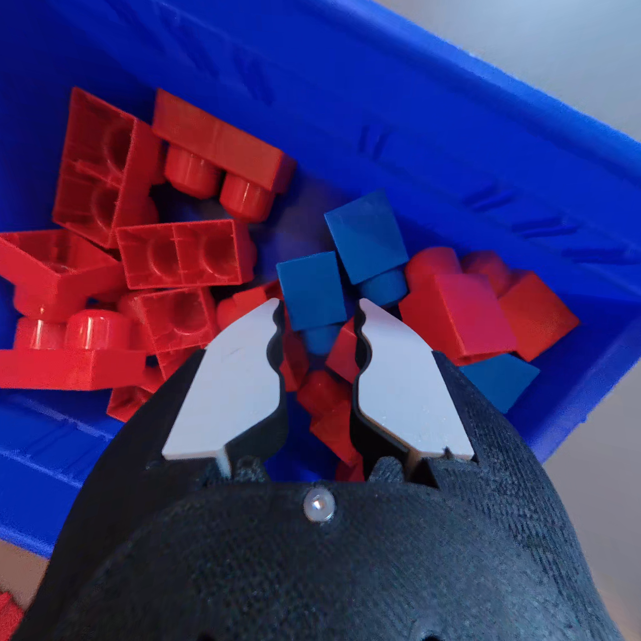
What is the depth value of the spot at pixel column 187, row 162? Spell it out.
Answer:
five inches
I'm trying to tell which is farther from the camera, the spot at pixel column 77, row 62 or the spot at pixel column 536, row 181.
Answer:
the spot at pixel column 77, row 62
distance from camera to the spot at pixel column 514, row 399? Spell it out.
Answer:
six inches
Is the camera more than 5 inches away from the spot at pixel column 523, row 206? Yes or no?
Answer:
no
Find the real distance, not the image one, between the spot at pixel column 523, row 206 and the spot at pixel column 355, row 15. Spell it out.
Answer:
three inches
The spot at pixel column 187, row 162 to the spot at pixel column 536, row 181, how far? Spell it out.
Answer:
six inches
